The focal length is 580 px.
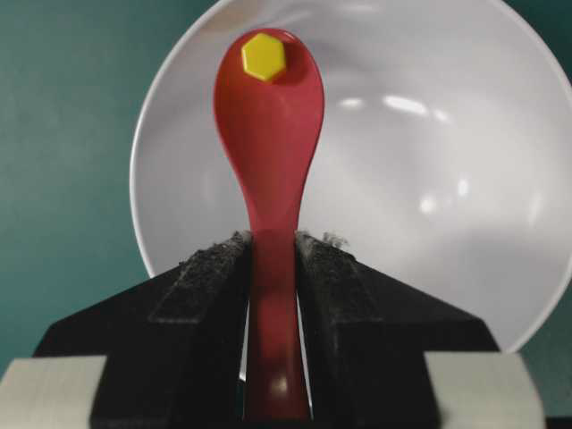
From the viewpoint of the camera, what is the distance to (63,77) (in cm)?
26.8

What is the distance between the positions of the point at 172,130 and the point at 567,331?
184mm

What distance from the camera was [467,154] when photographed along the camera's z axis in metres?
0.227

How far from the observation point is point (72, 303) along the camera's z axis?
0.281 metres

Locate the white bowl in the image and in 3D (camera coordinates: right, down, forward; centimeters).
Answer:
(430, 179), at (6.1, -1.8, 23.8)

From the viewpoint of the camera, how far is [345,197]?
0.794 ft

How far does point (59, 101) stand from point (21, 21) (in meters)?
0.040

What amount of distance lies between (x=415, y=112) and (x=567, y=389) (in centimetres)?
13.6

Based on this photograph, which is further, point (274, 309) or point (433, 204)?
point (433, 204)

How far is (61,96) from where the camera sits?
0.269 metres

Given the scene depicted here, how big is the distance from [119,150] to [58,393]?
0.682ft

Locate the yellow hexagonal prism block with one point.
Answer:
(264, 56)

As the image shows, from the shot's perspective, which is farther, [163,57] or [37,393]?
[163,57]

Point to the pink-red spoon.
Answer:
[269,134]

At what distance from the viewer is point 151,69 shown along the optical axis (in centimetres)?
26.1

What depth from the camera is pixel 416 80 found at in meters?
0.225

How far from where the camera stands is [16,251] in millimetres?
282

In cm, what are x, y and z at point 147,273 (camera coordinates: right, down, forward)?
(-6.3, 2.4, 27.4)

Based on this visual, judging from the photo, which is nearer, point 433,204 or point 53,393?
point 53,393

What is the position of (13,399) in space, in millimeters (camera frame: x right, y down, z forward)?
(-33, 22, 72)
